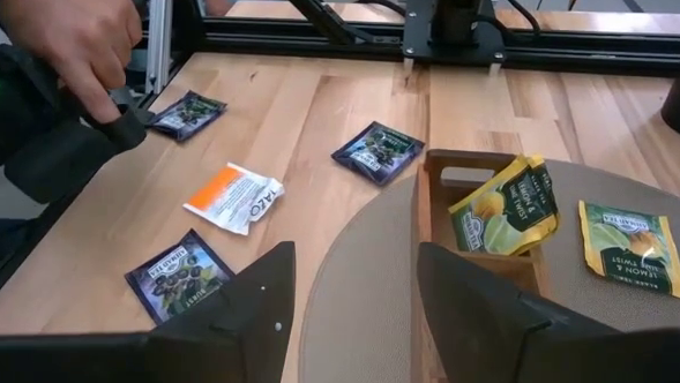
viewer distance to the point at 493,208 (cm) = 27.4
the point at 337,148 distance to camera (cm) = 39.2
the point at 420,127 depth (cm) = 41.2
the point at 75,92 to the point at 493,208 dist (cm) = 30.9
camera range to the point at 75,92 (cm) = 25.5
